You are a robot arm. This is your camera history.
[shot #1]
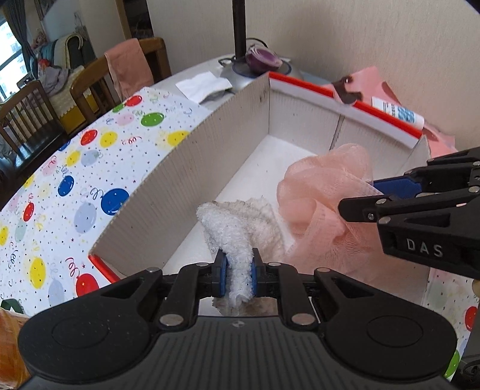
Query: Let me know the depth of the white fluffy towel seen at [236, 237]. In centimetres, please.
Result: 14.9 cm.
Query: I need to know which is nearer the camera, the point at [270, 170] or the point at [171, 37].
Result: The point at [270, 170].
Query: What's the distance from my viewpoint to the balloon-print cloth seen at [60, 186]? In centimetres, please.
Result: 31.2 cm.
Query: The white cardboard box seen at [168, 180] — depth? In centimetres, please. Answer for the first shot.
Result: 18.6 cm.
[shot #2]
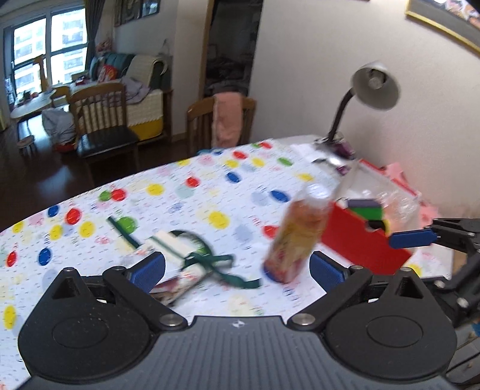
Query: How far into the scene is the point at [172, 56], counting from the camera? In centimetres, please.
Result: 165.9 cm.
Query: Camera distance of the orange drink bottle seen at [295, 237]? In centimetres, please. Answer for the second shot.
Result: 31.1 cm.
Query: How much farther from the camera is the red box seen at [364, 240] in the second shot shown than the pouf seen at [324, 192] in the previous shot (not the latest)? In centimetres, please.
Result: 21.4 cm.
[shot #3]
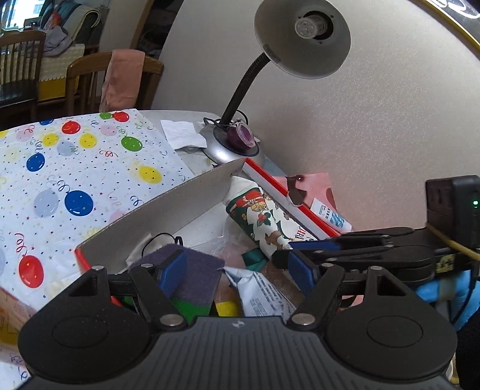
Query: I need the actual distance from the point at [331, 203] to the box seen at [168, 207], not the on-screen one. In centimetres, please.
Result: 46.2 cm.
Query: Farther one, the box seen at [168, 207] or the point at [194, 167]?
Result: The point at [194, 167].
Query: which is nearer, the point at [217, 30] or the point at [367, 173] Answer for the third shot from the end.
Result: The point at [367, 173].
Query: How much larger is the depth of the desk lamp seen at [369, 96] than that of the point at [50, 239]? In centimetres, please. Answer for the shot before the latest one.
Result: 15.6 cm.
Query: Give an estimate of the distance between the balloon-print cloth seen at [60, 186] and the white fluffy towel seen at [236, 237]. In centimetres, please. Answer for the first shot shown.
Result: 36.2 cm.
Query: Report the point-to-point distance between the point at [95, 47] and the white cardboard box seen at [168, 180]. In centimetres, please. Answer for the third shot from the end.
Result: 191.3 cm.
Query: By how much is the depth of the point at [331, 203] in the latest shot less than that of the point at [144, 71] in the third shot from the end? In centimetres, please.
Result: 19.7 cm.
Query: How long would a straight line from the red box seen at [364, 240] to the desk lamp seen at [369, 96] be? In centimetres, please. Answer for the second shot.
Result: 41.4 cm.
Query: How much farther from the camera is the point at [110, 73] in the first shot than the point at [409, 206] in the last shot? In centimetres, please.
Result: 22.9 cm.
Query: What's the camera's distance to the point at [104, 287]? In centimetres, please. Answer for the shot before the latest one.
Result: 8.1 cm.
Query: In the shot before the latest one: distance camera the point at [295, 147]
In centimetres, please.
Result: 79.6 cm.
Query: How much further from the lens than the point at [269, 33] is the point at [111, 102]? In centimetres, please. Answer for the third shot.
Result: 51.1 cm.
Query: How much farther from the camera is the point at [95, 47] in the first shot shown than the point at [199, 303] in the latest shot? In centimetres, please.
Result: 106.0 cm.
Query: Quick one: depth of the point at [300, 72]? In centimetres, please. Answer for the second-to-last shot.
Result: 92.3 cm.
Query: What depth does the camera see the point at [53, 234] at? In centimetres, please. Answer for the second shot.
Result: 36.8 cm.
